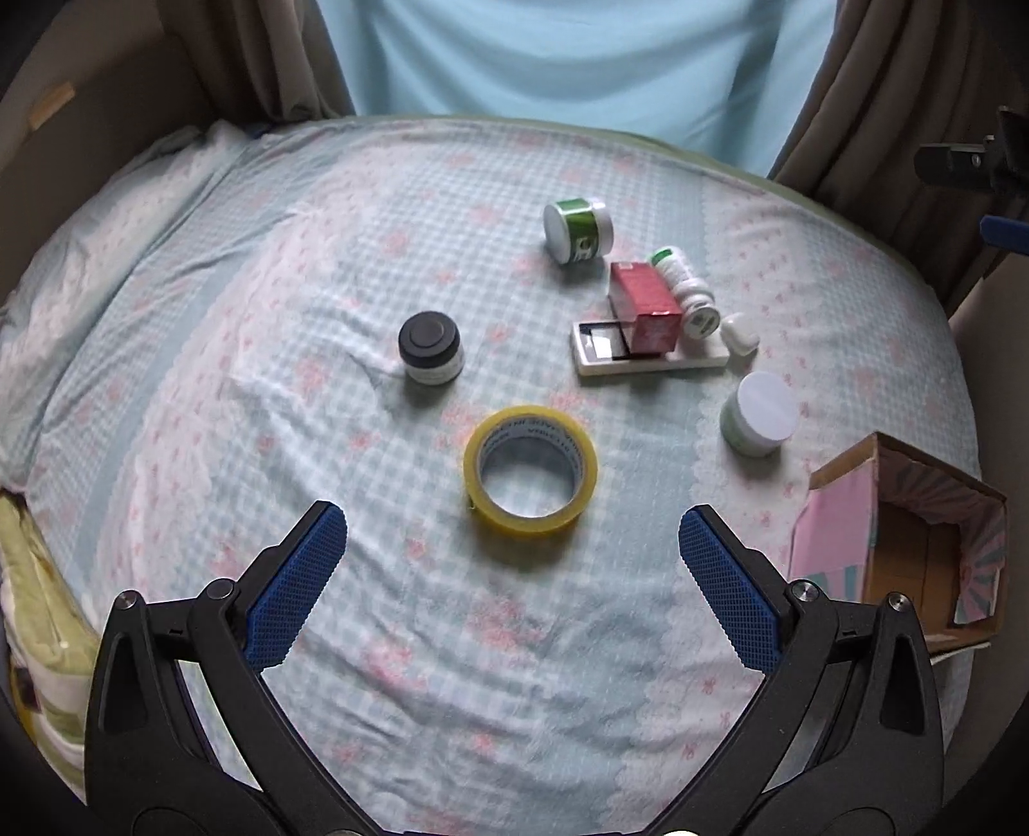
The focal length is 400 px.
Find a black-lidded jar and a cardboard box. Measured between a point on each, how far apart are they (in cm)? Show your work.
Black-lidded jar: at (430, 337), depth ≈ 32.4 cm
Cardboard box: at (648, 314), depth ≈ 30.9 cm
Offset across the image ≈ 18.1 cm
Depth offset = 32.4 − 30.9 = 1.5 cm
Straight-line distance = √(offset across the image² + depth offset²) = √(18.1² + 1.5²) = 18.2 cm
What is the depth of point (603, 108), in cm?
73.5
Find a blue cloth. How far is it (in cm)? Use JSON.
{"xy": [705, 88], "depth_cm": 60.6}
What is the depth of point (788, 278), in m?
0.421
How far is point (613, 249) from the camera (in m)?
0.435
